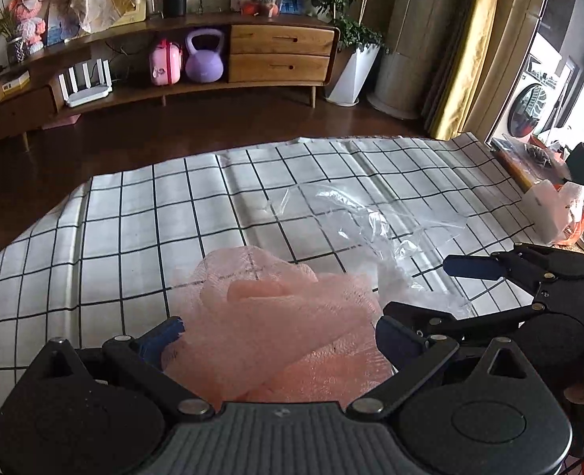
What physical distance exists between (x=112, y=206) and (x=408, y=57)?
1613 millimetres

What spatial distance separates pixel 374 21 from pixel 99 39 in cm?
136.8

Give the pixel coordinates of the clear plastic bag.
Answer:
(368, 225)

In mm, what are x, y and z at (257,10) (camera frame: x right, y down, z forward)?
(-147, -1047, 1070)

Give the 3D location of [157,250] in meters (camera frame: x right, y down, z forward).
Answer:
(-0.115, 0.010, 0.237)

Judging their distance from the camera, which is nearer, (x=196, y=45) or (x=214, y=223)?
(x=214, y=223)

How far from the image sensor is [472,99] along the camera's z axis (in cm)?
129.9

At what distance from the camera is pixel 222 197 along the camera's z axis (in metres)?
0.286

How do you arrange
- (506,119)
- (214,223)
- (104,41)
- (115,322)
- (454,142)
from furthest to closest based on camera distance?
(506,119)
(104,41)
(454,142)
(214,223)
(115,322)

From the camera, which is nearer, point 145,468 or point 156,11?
point 145,468

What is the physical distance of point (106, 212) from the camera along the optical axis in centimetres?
25.3

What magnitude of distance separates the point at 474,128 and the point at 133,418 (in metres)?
1.894

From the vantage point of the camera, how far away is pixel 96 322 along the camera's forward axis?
0.186m

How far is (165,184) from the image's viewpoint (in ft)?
0.943

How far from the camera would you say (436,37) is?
3.782 ft

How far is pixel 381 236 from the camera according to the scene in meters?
0.285

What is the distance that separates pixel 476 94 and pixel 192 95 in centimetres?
153.5

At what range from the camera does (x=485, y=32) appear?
97.7 centimetres

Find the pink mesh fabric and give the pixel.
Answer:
(276,321)
